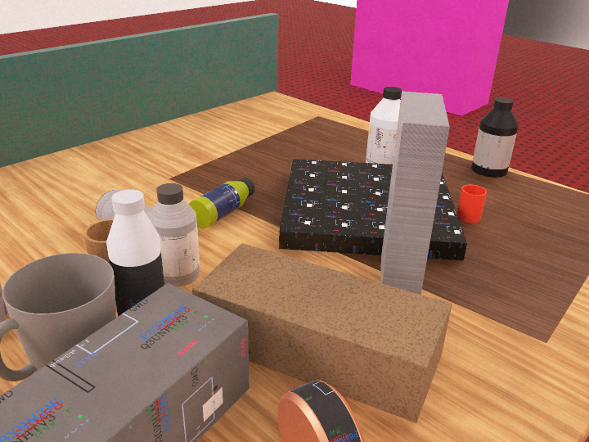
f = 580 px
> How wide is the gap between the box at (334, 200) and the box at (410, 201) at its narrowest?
0.4 cm.
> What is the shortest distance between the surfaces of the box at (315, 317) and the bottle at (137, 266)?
4.0 cm.
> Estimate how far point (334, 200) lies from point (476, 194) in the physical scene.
21.9 cm.
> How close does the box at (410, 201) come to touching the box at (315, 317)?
5.2 cm.
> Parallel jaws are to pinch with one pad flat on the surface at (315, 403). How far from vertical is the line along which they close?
0 degrees.
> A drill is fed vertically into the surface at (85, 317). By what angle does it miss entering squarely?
86 degrees.
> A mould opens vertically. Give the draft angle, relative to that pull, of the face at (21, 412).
90 degrees.
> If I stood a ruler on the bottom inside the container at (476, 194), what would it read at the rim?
4.4 cm.
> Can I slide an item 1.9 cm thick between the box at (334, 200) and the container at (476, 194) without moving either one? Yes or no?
No.
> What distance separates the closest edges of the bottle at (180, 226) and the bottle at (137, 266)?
4.7 cm.
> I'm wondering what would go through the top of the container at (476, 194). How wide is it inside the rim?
3.2 cm.
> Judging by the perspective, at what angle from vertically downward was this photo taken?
60 degrees.
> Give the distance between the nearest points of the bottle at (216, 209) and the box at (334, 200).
5.1 cm.
